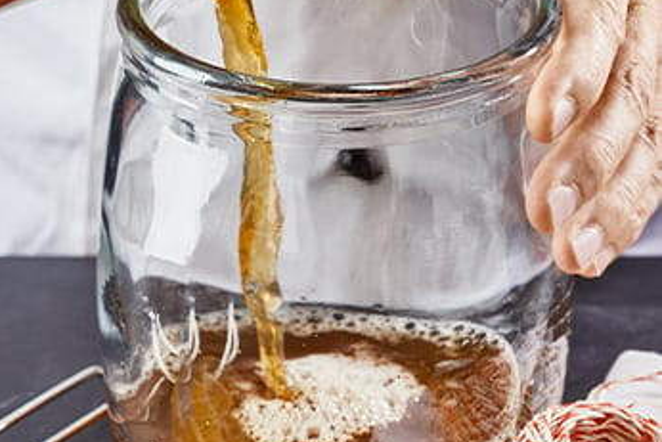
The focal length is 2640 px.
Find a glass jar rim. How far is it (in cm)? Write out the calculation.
Position in the image: (354, 88)
Endpoints: (125, 39), (557, 27)
Size in pixels = sqrt((557 - 125)^2 + (39 - 27)^2) = 432 px
Physical size: about 13.3 cm
Distance = focal length * physical size / size in pixels = 2640 * 13.3 / 432 = 81.3 cm
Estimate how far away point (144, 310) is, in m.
0.868
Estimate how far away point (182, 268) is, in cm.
85.7
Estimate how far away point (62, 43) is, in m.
1.095
